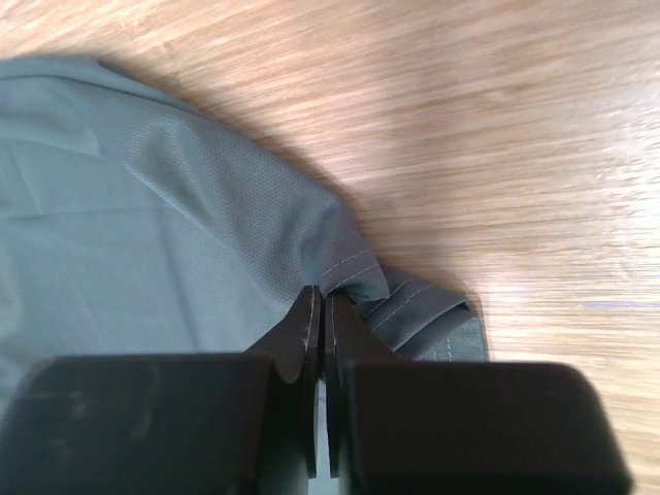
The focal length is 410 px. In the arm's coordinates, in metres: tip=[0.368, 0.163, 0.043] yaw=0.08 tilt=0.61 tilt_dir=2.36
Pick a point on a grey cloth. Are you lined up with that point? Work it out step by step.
Grey cloth: at (157, 234)
Spot straight below the gripper: (338, 280)
Error right in the picture ≈ -0.111 m
Error up in the picture ≈ -0.005 m (measured parallel to the ground, though from here the point appears above the landing spot)
Picture right, in the arm's axes = (cos(yaw), sin(yaw)) = (cos(0.08), sin(0.08)) = (0.997, 0.080)
Picture up, in the arm's axes = (-sin(yaw), cos(yaw)) = (-0.080, 0.997)
Move = error right × picture right + error up × picture up = -0.111 × (0.997, 0.080) + (-0.005) × (-0.080, 0.997) = (-0.110, -0.014) m
New position = tip + move = (0.368, 0.163) + (-0.110, -0.014) = (0.258, 0.149) m
Distance to move = √((-0.110)² + (-0.014)²) = 0.111 m
Lined up (within 0.02 m)? 0.111 ≥ 0.02, so no
